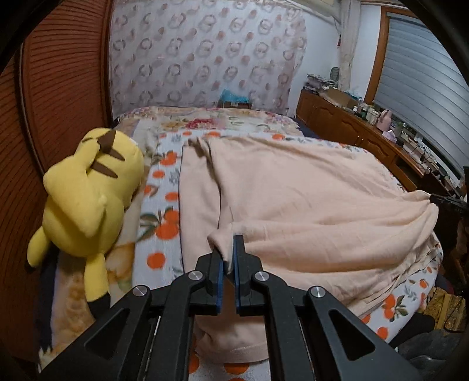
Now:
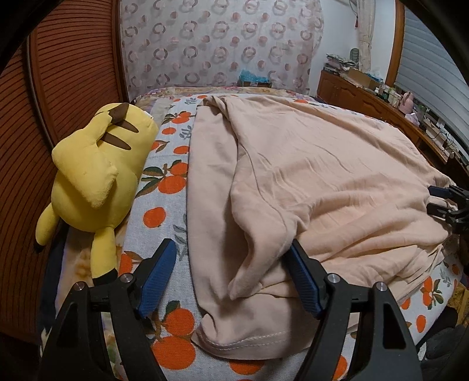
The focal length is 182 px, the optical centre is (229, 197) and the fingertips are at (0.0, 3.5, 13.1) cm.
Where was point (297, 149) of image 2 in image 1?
[272, 195]
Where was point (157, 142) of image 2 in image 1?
[149, 187]
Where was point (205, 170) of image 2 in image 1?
[194, 219]
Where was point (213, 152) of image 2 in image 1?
[199, 201]
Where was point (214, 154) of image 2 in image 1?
[200, 203]
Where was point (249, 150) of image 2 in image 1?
[230, 201]
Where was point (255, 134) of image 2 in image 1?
[235, 182]
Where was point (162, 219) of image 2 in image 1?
[162, 262]
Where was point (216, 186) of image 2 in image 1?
[204, 235]
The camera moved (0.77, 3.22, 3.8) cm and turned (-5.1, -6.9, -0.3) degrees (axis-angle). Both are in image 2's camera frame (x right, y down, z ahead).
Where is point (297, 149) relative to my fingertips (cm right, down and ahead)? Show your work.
Match in image 1: (272, 195)
Lens distortion: too large to triangulate
Estimated depth ≈ 19.3 cm
Right of the camera ≈ 7.8 cm
Down from the camera ≈ -5.5 cm
Offset = (right, down, depth) - fingertips = (7.8, -5.5, 19.3) - (0.0, 3.5, 13.1) = (7.8, -9.0, 6.2) cm
Between the fingers? no
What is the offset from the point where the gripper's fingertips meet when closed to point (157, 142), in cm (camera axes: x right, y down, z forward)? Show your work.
Match in image 1: (149, 187)
Lens distortion: too large to triangulate
Estimated depth ≈ 20.8 cm
Right of the camera ≈ -9.0 cm
Down from the camera ≈ -6.8 cm
Offset = (right, down, depth) - fingertips = (-9.0, -6.8, 20.8) - (0.0, 3.5, 13.1) = (-9.0, -10.3, 7.7) cm
Between the fingers? no
